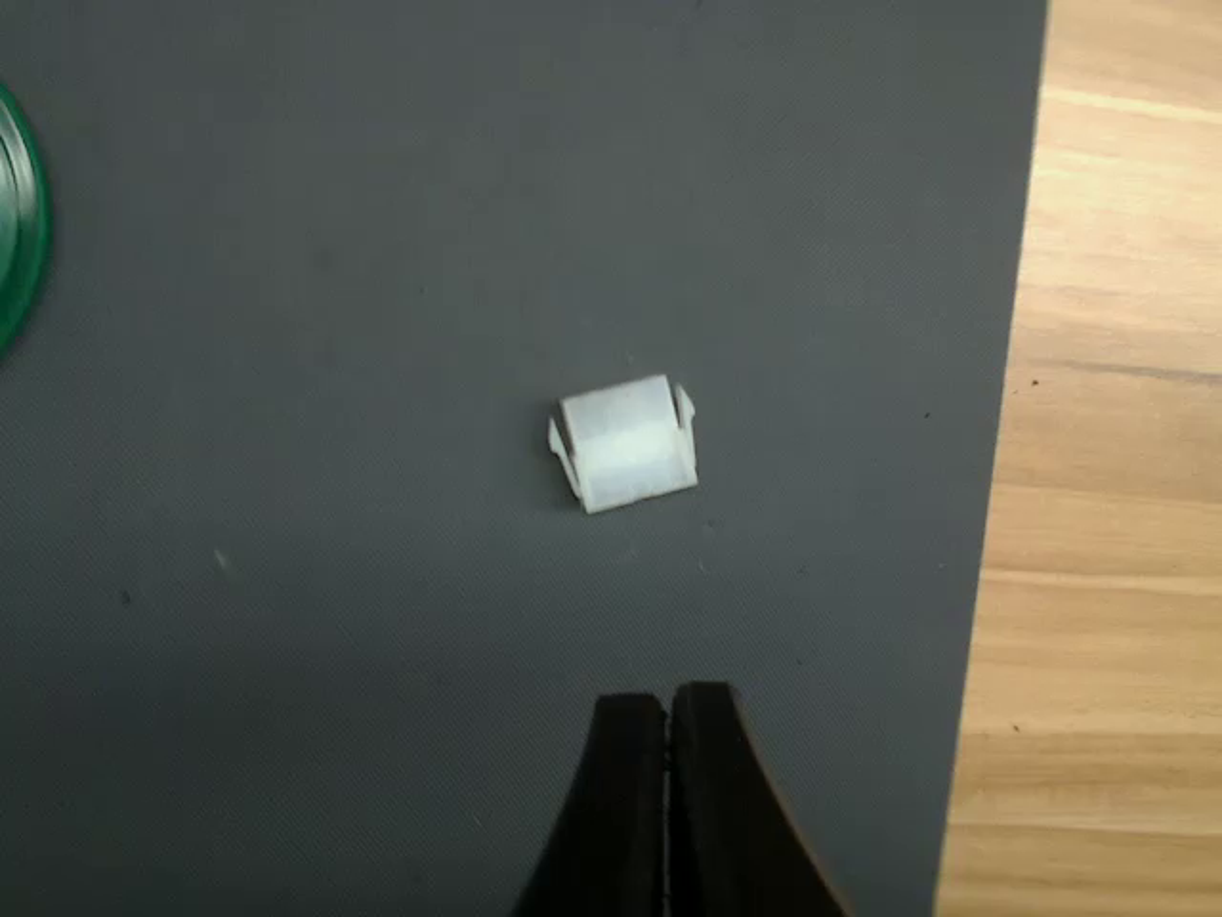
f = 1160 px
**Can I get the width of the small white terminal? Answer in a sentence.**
The small white terminal has a width of 0.029 meters.

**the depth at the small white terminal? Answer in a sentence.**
In camera coordinates, the small white terminal has a depth of 0.241 meters.

